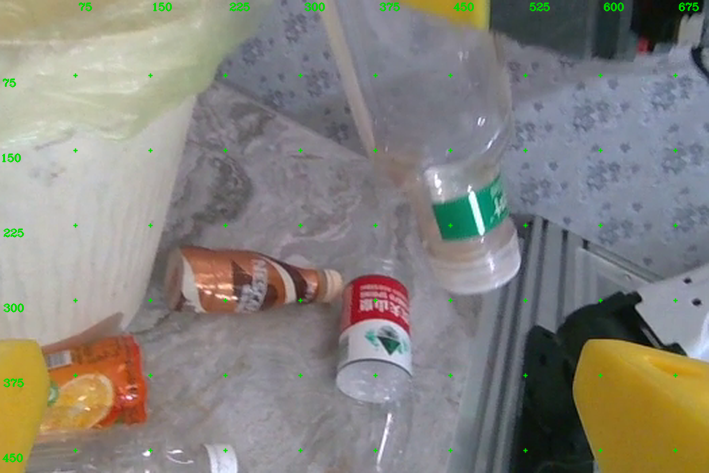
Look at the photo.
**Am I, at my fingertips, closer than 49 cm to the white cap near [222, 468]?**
yes

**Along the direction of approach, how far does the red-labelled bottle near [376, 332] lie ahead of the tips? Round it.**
27 cm

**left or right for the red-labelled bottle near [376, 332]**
right

